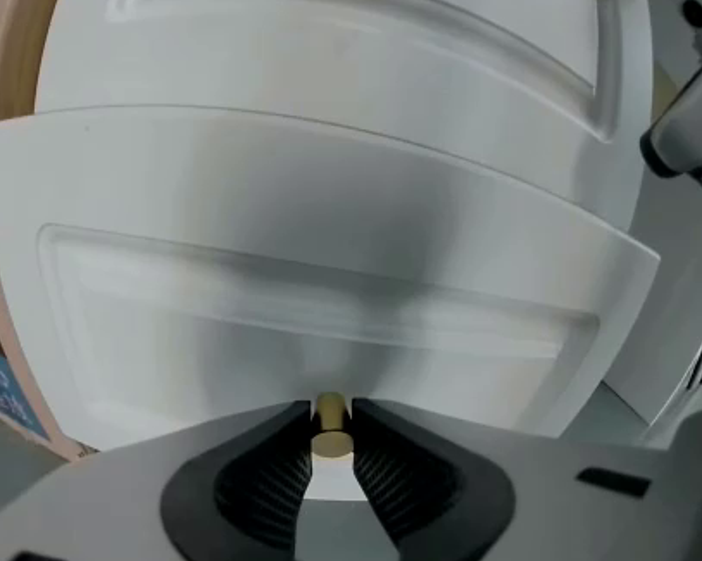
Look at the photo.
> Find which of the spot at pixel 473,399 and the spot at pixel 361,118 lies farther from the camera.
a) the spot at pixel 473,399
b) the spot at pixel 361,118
a
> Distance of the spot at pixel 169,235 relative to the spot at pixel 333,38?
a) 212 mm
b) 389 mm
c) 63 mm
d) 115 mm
d
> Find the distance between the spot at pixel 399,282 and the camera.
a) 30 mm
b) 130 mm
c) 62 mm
b
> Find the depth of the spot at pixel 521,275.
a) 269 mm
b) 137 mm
b
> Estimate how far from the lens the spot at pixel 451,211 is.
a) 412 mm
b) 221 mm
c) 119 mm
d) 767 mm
c
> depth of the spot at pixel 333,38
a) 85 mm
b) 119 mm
a
